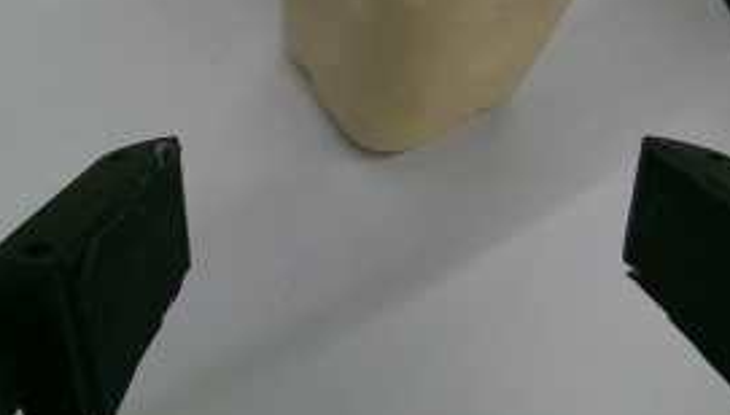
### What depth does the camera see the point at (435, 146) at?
23.8 cm

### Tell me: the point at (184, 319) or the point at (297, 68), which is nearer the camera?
the point at (184, 319)

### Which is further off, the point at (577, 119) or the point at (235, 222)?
the point at (577, 119)

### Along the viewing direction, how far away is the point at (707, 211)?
8.3 cm

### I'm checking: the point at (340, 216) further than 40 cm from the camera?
no

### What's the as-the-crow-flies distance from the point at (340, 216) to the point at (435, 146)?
5.1 cm

